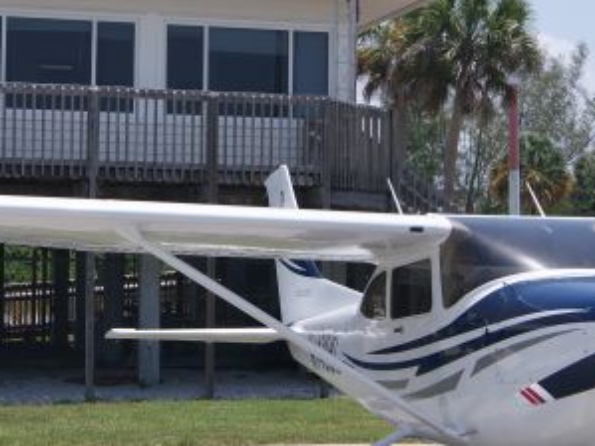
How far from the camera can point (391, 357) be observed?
34.6 feet

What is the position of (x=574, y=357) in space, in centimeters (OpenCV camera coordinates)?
(159, 77, 837)

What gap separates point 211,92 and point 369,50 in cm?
1729

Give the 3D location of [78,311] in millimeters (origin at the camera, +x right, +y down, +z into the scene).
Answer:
(-3942, 1595, 25862)

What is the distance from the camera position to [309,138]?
65.7ft

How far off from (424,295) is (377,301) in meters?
0.90

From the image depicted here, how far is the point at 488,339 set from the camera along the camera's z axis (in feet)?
30.0

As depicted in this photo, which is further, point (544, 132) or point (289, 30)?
point (544, 132)

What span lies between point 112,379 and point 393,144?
5.26 metres

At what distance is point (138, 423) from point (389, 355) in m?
5.98

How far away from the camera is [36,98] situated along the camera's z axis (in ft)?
65.4

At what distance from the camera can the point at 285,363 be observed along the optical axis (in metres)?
23.8

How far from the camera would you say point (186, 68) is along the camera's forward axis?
21.2m

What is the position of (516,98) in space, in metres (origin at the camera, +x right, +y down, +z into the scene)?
(5.10, -2.90, 33.81)

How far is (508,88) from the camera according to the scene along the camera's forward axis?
114 ft

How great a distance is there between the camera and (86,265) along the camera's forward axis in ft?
66.3

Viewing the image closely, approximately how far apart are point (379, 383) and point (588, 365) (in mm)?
2741

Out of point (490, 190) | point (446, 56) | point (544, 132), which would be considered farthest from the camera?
point (544, 132)

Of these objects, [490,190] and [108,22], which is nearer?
[108,22]

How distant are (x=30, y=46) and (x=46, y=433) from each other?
740 centimetres

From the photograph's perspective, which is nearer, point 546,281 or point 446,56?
point 546,281

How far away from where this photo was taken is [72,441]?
569 inches

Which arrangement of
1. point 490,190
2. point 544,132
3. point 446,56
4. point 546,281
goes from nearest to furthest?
point 546,281, point 446,56, point 490,190, point 544,132
